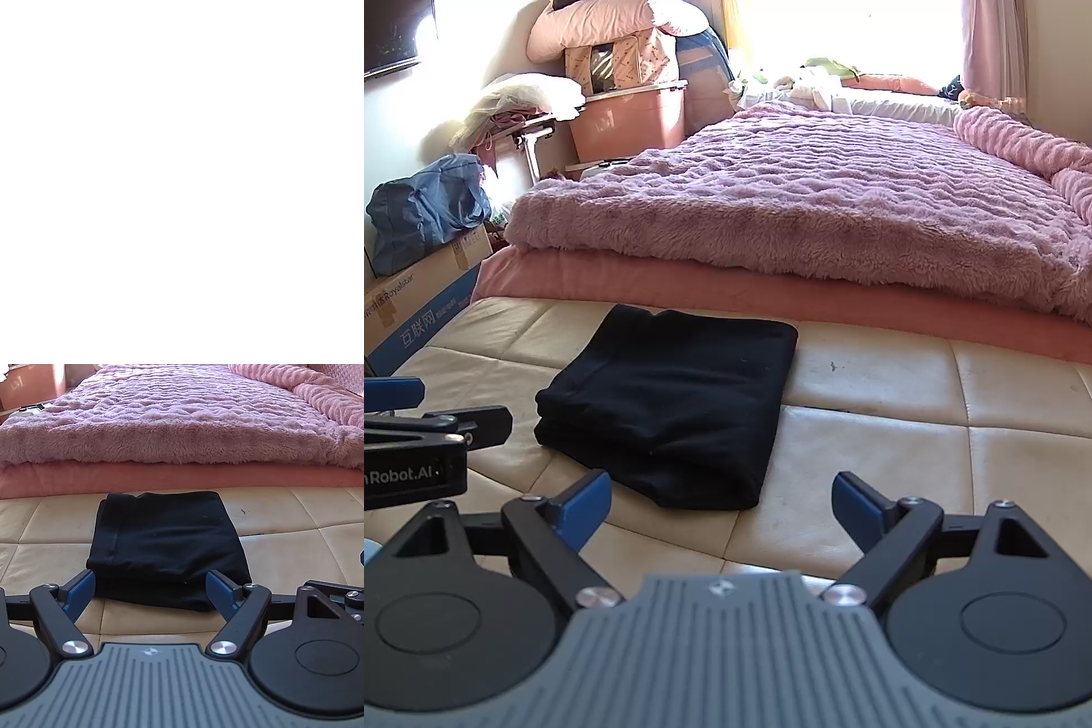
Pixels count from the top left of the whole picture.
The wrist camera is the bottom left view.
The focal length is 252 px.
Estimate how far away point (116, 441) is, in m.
0.583
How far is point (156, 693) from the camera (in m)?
0.045
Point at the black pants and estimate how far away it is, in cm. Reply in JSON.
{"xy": [165, 544], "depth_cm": 37.7}
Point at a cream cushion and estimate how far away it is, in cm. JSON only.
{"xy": [318, 555], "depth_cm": 36.8}
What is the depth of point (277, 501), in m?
0.500
